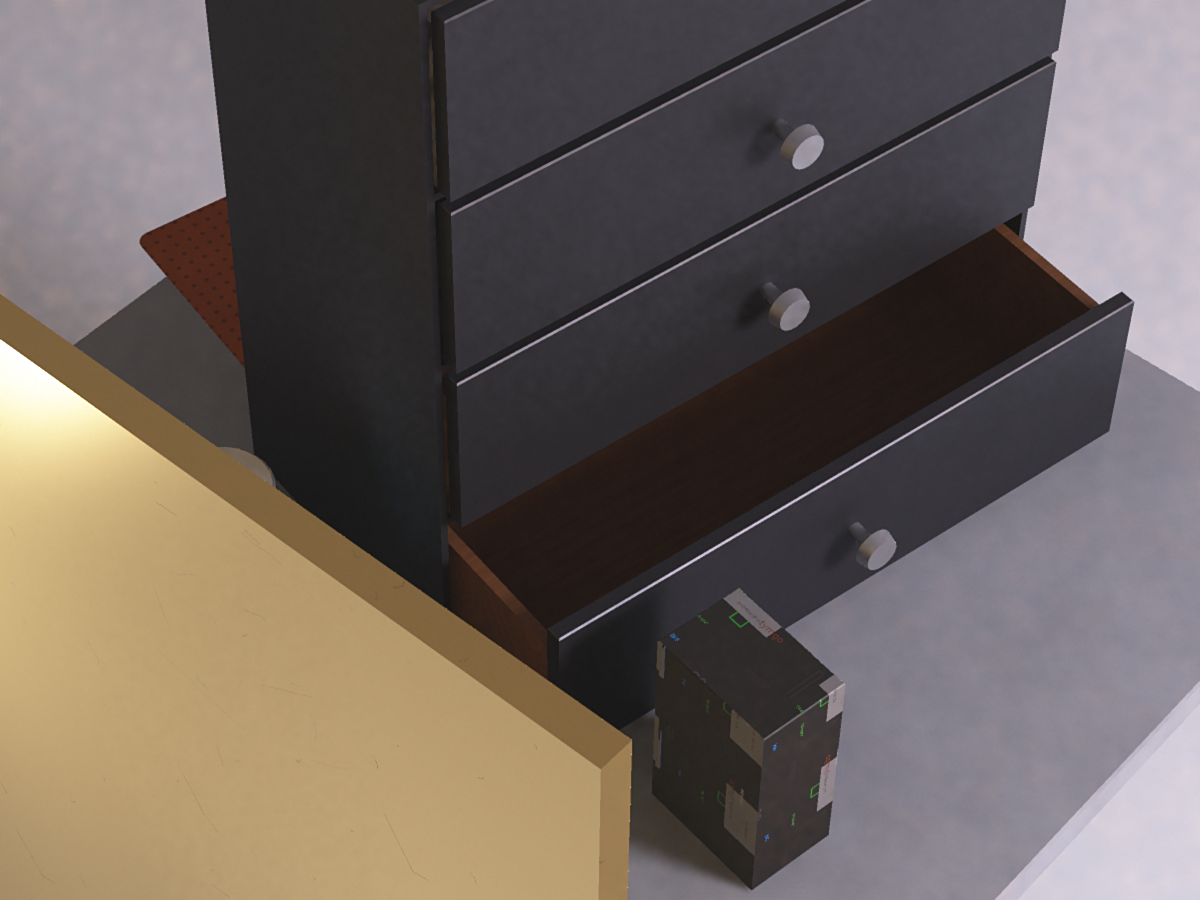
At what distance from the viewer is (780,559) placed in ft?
6.552

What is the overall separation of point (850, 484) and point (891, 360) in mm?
242

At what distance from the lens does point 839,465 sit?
1.982 metres

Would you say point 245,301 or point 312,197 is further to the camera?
point 245,301

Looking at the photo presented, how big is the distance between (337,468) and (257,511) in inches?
24.98

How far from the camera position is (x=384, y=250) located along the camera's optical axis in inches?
71.35

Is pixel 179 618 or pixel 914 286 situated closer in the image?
pixel 179 618

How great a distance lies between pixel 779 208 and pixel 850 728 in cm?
33.7

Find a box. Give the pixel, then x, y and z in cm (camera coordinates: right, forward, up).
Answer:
(745, 737), at (8.4, 183.4, -16.6)

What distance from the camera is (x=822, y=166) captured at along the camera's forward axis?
6.345ft

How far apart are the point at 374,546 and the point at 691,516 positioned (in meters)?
0.218

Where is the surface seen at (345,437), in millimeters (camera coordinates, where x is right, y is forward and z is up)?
(-160, 2003, 8)

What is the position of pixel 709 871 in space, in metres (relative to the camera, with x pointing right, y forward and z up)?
(0.067, 1.943, -0.258)

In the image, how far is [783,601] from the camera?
2034 millimetres

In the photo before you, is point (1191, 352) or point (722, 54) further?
point (1191, 352)

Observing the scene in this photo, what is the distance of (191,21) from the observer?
342.4 centimetres

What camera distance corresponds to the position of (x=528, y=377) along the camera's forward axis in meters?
1.878

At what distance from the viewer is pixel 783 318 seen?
6.431 feet
